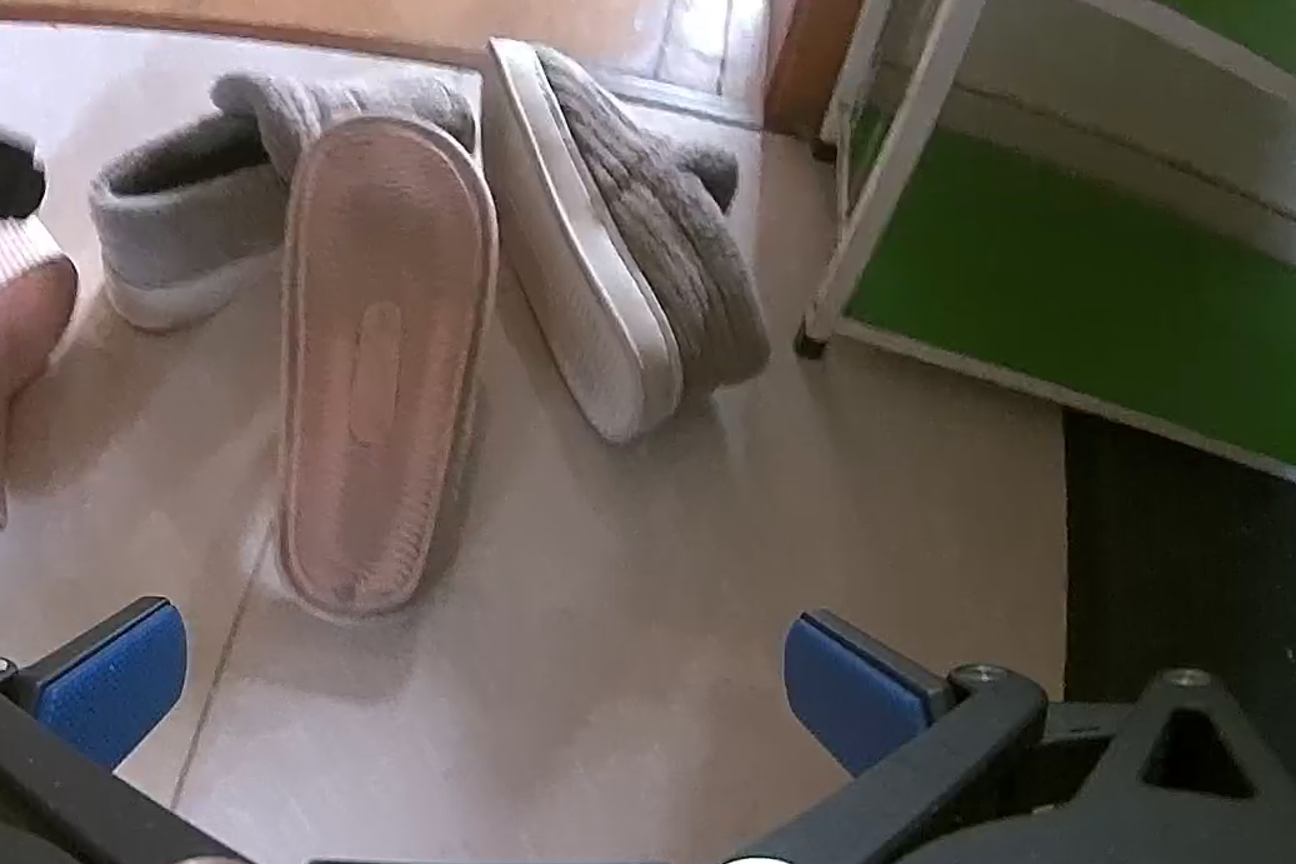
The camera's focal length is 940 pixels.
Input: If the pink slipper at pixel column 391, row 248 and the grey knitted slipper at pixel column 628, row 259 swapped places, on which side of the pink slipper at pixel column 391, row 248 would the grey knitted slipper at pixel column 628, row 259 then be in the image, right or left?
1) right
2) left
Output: 2
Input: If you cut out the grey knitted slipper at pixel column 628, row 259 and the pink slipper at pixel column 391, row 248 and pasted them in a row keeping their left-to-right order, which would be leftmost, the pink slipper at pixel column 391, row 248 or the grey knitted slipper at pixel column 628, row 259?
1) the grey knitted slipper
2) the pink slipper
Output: 2
